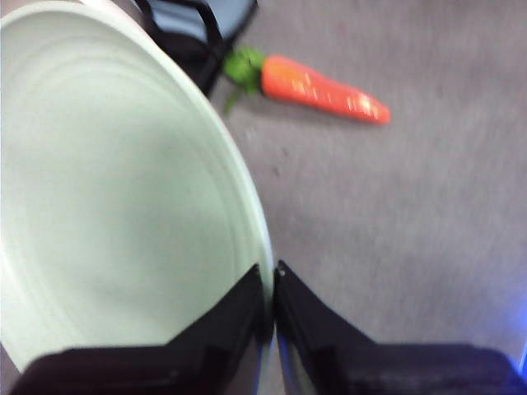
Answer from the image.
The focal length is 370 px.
> Would the carrot go between two walls 8 cm apart? Reply YES or NO.
YES
> Please tell me how long the carrot is. Measure in centimetres. No need to be exact. Just the number.
19
> How far is the plate located at (x=134, y=222) to the carrot located at (x=284, y=80)? Measure in centimetres. No need to be exact. Just the number.
28
